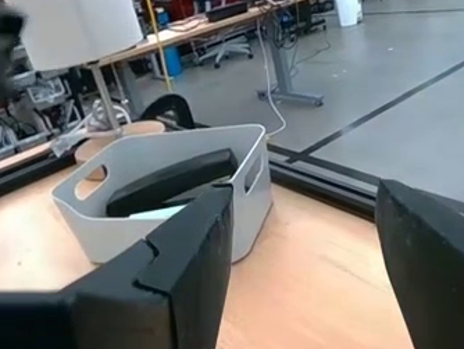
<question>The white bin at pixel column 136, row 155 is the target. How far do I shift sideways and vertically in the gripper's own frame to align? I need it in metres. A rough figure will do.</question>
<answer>Go 0.15 m left and 0.16 m down.</answer>
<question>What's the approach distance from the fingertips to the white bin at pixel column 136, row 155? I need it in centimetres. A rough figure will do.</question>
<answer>38 cm more.</answer>
